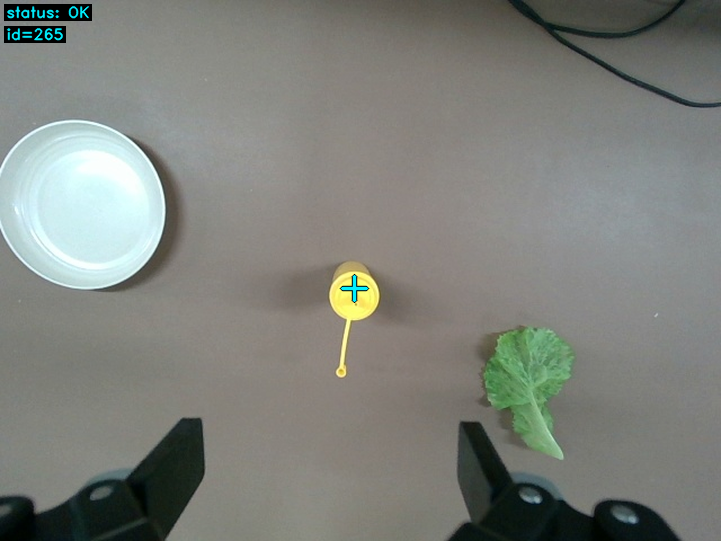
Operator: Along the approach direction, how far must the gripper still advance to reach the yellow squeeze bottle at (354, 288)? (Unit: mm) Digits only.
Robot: 247
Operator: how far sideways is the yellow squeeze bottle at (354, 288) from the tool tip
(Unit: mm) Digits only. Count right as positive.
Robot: 4
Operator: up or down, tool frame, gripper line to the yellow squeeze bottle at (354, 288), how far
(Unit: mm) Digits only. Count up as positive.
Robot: 16
